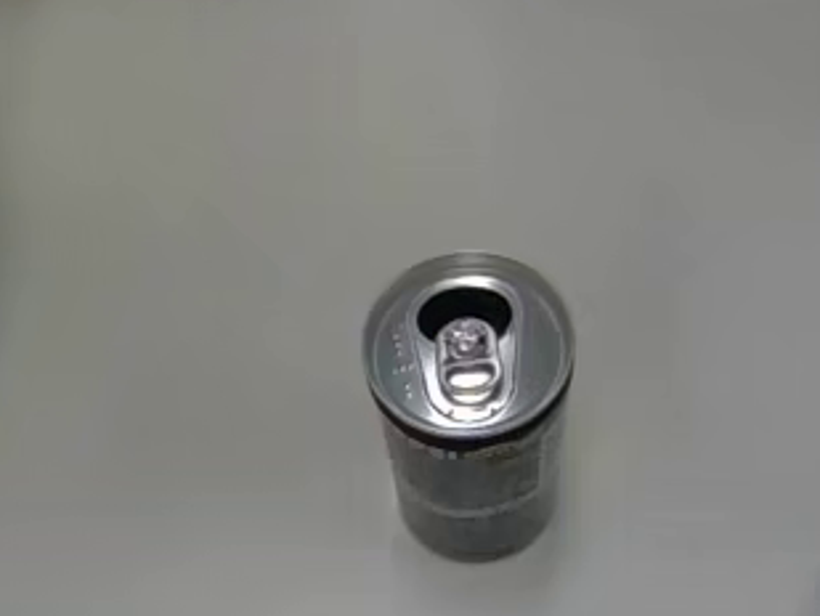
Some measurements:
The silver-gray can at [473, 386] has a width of 4.5 centimetres.
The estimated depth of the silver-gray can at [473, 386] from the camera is 25.6 centimetres.
